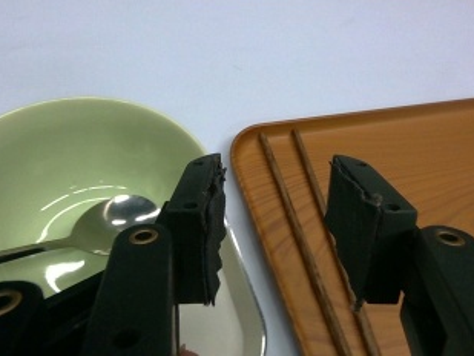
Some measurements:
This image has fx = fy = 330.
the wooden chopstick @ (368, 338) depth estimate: 18.7 cm.
